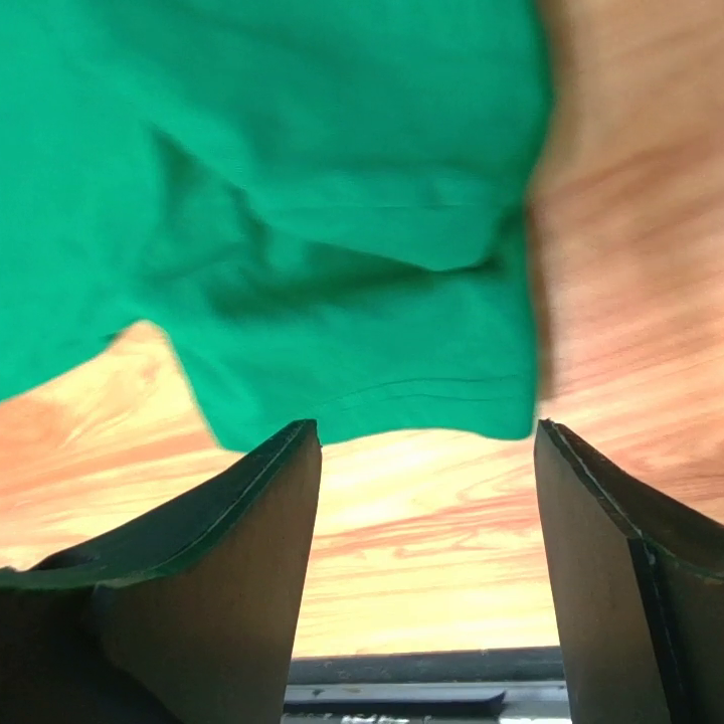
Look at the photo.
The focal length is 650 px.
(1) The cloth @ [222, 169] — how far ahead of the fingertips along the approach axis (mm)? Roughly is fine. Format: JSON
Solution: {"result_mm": 103}
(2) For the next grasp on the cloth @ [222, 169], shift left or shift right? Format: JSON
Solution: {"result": "left"}
